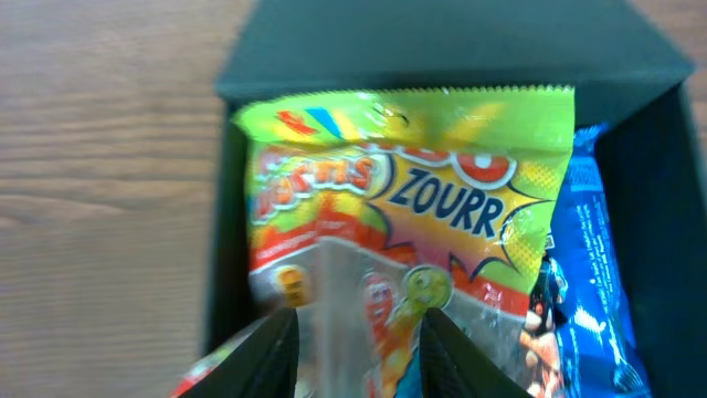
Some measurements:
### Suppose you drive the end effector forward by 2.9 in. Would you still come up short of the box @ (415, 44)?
Yes.

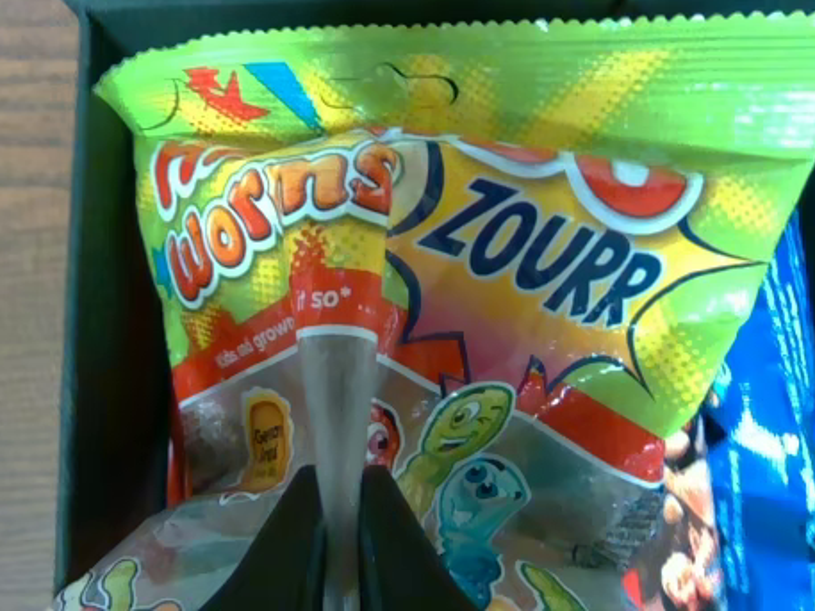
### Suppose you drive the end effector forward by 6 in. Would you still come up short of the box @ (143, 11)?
No.

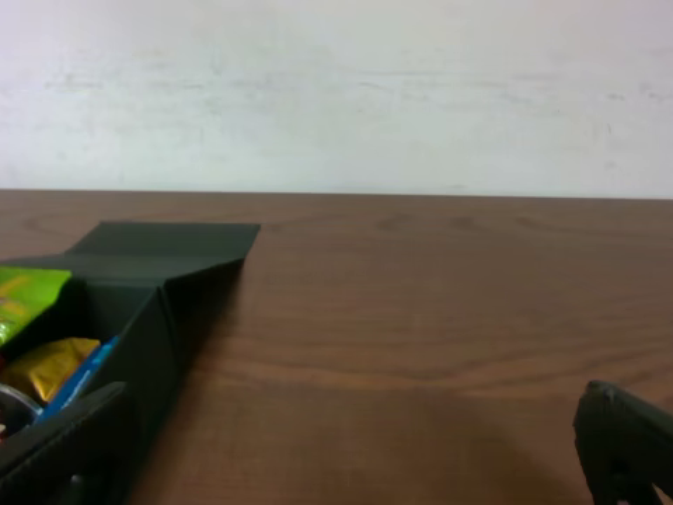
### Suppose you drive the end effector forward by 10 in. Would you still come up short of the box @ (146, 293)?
No.

